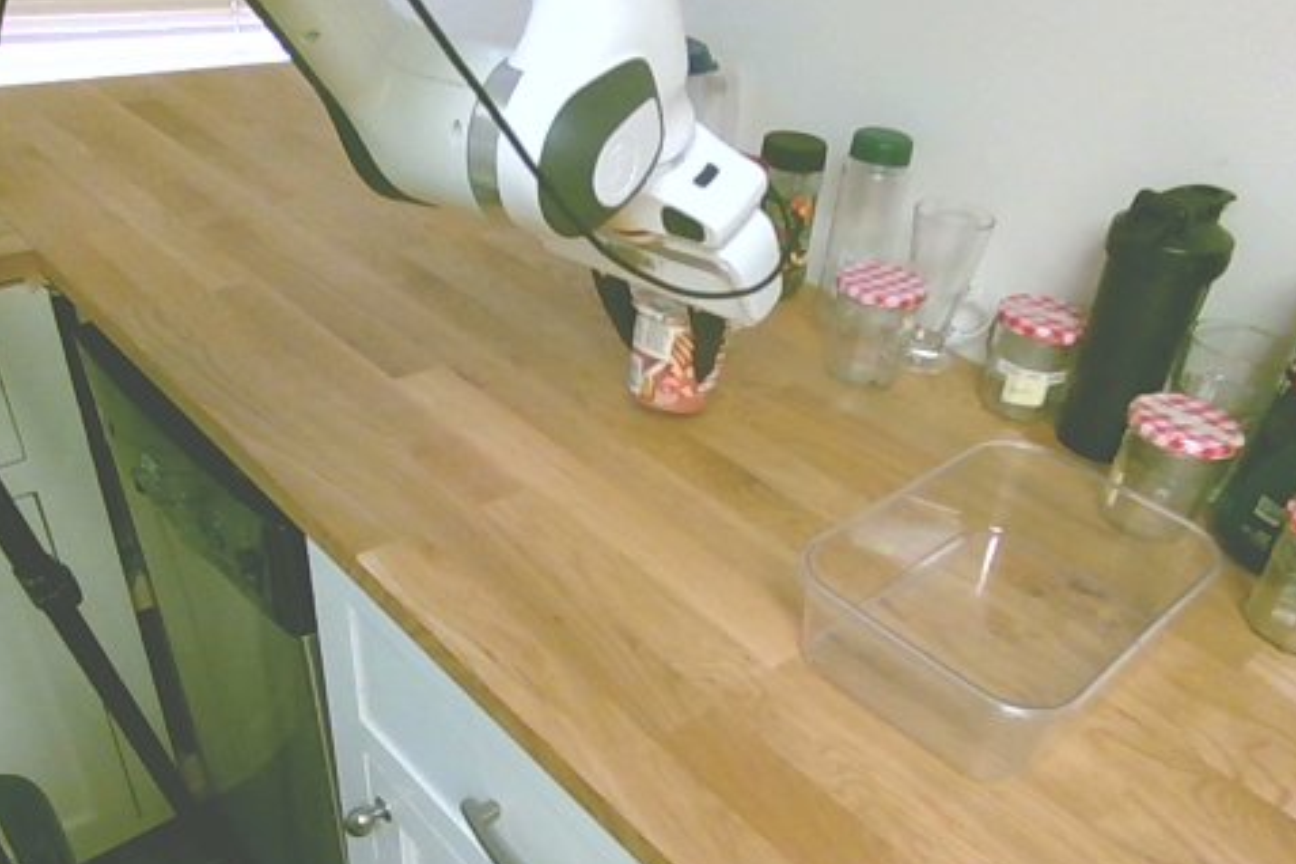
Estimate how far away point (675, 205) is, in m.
0.674
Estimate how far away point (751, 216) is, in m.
0.703
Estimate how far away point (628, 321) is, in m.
0.851
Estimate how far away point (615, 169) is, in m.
0.587
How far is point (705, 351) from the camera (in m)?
0.818
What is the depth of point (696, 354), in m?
0.827
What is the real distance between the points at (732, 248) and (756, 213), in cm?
3.4
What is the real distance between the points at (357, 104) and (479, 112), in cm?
7.1
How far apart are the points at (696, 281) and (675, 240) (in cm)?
4.4
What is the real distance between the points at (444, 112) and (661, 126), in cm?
12.3
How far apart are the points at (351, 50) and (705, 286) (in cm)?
28.0
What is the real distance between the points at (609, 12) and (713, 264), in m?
0.189
